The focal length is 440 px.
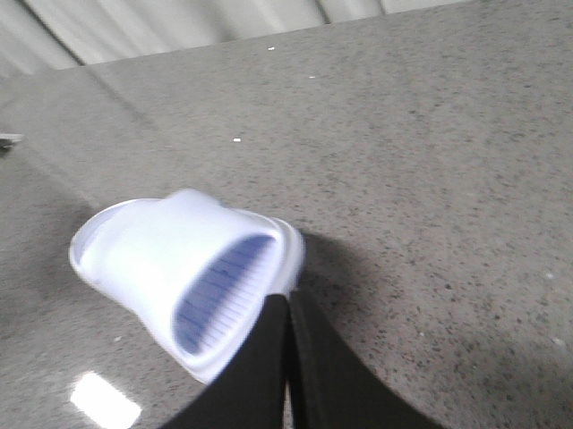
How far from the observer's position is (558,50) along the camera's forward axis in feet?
1.062

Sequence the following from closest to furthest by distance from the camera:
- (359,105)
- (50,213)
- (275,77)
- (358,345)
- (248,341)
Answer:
(248,341), (358,345), (359,105), (275,77), (50,213)

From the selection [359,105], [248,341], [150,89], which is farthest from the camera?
[150,89]

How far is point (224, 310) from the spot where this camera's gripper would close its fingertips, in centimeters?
12.3

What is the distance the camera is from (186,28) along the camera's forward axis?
2.065ft

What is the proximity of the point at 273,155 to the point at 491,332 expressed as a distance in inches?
9.65

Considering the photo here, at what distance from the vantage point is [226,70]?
0.564m

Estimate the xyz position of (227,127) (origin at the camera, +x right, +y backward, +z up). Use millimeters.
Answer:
(-68, -483, 86)

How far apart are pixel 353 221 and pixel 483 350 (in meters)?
0.125

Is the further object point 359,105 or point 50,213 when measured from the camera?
point 50,213

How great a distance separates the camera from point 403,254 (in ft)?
0.946

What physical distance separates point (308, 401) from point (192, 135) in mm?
470

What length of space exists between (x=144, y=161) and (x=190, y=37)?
224 mm

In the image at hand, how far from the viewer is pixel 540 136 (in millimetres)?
290

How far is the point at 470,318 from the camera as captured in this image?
0.805 feet

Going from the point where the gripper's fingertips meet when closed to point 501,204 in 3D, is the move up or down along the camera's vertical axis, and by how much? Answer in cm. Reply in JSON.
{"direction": "up", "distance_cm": 3.3}

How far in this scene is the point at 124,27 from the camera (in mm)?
688

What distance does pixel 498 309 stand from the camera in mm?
241

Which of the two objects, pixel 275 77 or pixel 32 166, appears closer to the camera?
pixel 275 77

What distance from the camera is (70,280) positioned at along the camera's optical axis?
0.458 metres

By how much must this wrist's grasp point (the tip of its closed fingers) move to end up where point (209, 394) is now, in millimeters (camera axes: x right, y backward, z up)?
(-14, 47, 2)

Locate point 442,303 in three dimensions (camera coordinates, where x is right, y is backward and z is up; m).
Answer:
(0.089, -0.257, -0.057)

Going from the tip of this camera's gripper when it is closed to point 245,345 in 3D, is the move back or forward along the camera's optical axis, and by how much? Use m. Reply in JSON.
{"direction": "back", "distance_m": 0.031}

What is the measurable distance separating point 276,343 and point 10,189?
2.412ft

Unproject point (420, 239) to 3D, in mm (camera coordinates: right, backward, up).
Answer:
(86, -289, -23)

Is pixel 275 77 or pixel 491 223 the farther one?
pixel 275 77

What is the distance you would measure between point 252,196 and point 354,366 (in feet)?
1.060
